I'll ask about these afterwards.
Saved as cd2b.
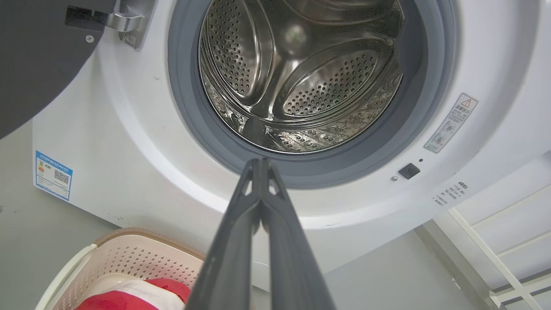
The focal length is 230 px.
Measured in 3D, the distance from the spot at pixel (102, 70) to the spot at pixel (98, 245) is 25.5cm.
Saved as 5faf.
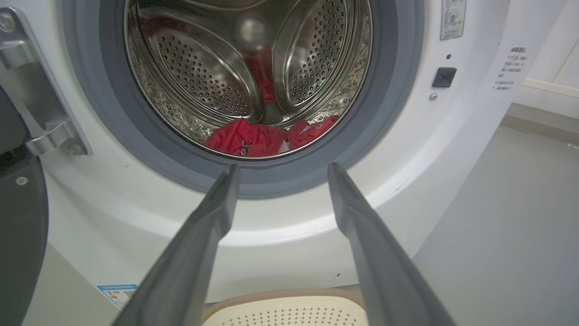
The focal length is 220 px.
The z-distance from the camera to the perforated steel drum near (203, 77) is 59.1cm.
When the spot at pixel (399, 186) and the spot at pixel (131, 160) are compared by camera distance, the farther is the spot at pixel (399, 186).
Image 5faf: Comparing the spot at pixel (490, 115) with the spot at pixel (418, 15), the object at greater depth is the spot at pixel (490, 115).
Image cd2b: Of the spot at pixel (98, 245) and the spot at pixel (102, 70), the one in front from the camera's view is the spot at pixel (102, 70).
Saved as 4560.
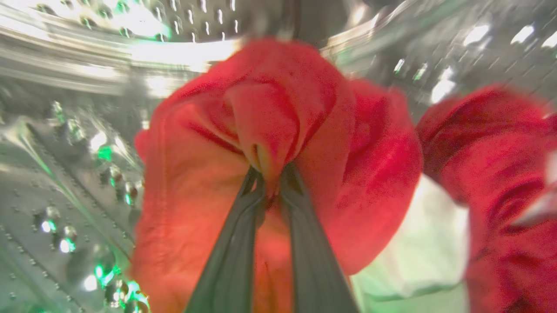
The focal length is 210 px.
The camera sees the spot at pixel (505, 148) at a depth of 12.3cm.
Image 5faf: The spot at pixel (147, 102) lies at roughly 30.2cm from the camera.
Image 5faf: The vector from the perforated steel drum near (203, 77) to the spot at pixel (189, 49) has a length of 7.4cm.
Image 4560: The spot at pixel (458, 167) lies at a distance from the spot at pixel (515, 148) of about 3.1cm.
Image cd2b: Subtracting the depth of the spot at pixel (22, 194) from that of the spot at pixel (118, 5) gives -18.6cm.
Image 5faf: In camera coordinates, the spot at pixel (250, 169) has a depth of 35.2cm.
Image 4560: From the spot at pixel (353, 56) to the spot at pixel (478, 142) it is 15.4cm.
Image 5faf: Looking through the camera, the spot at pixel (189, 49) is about 54.4cm away.
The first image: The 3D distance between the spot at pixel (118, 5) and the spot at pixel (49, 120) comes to 22.3cm.
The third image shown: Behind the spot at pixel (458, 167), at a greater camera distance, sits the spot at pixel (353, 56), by 10.4cm.
